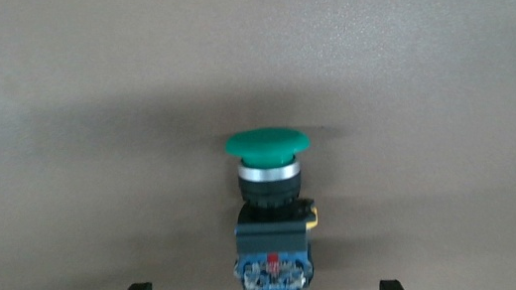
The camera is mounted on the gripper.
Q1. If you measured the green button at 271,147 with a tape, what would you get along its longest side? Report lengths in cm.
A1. 3.7 cm

